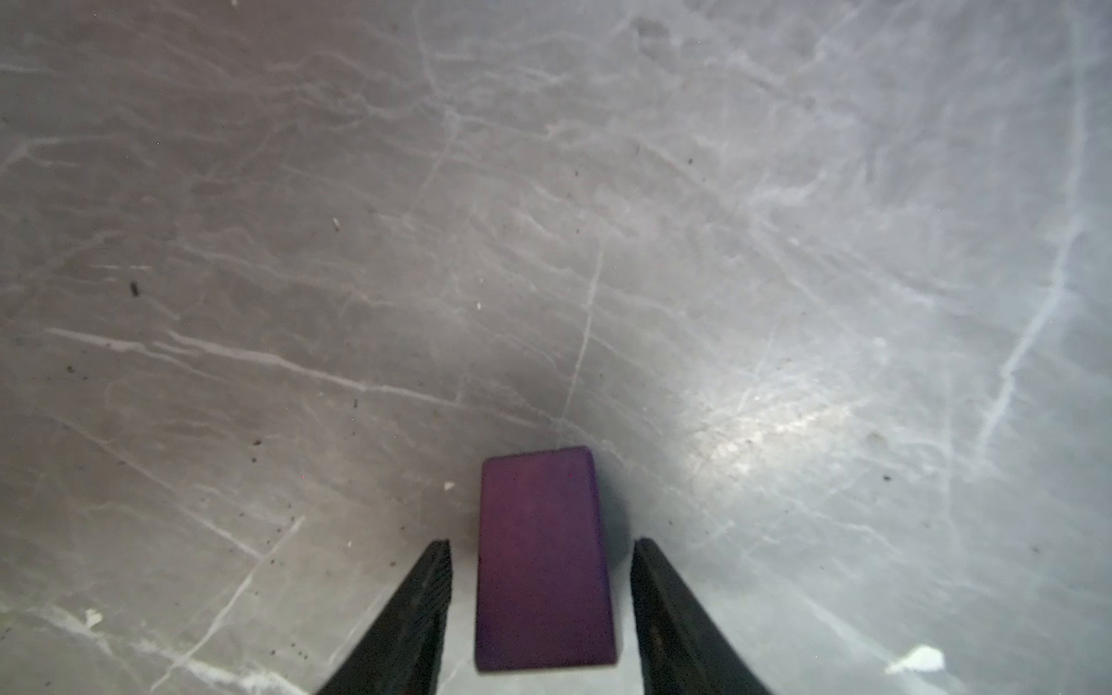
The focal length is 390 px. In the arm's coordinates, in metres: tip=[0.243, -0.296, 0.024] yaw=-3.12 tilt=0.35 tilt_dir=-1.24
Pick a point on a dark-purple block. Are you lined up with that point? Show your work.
Dark-purple block: pixel (545, 578)
Going straight down, the gripper lands at: (539, 566)
Error right in the image ≈ 0.003 m
Error up in the image ≈ 0.005 m, after correcting for the viewing angle (in raw pixels, the point is below the landing spot)
Image right, in the arm's axes = (cos(yaw), sin(yaw)) = (cos(-3.12), sin(-3.12)) = (-1.000, -0.022)
Image up, in the arm's axes = (-sin(yaw), cos(yaw)) = (0.022, -1.000)
Move = error right × image right + error up × image up = 0.003 × (-1.000, -0.022) + 0.005 × (0.022, -1.000) = (-0.003, -0.005) m
Goal = tip + move = (0.243, -0.296) + (-0.003, -0.005) = (0.240, -0.301) m
Distance to move = √((-0.003)² + (-0.005)²) = 0.006 m
Lined up (within 0.02 m)? 0.006 < 0.02, so yes
